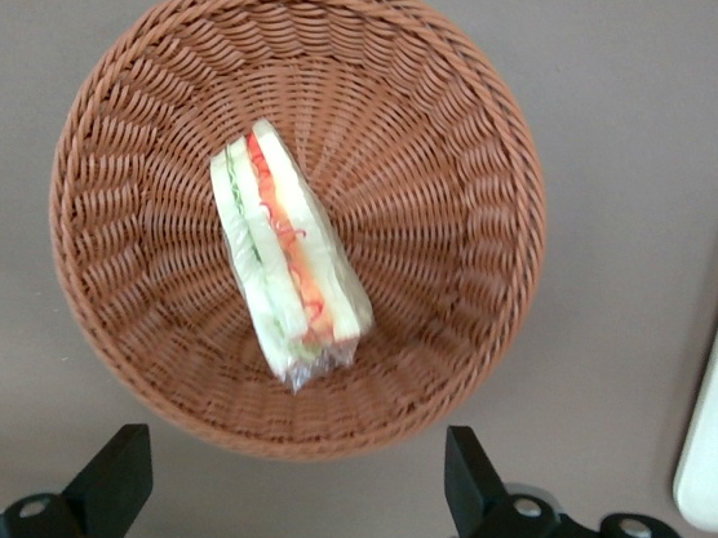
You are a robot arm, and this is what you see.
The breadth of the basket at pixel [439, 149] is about 29 centimeters.
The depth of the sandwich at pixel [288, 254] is 27 centimeters.
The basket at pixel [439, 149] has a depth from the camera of 32 centimeters.
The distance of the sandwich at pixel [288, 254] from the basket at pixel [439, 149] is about 13 centimeters.
